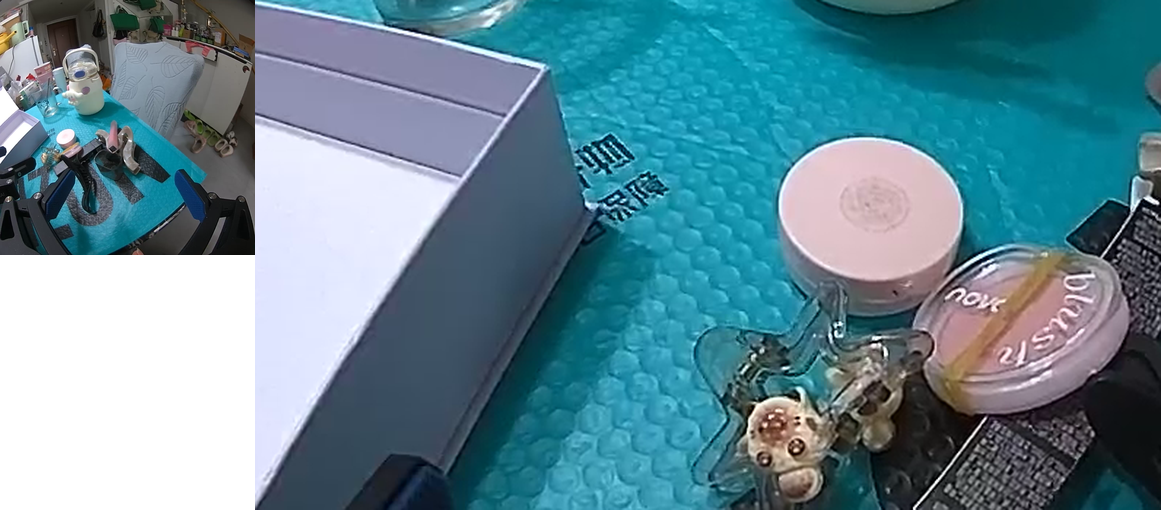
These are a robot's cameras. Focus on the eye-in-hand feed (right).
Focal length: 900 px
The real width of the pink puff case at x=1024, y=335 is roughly 5.0 centimetres.
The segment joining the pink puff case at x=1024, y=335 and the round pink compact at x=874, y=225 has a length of 5.2 centimetres.
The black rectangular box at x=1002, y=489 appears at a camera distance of 19.0 centimetres.
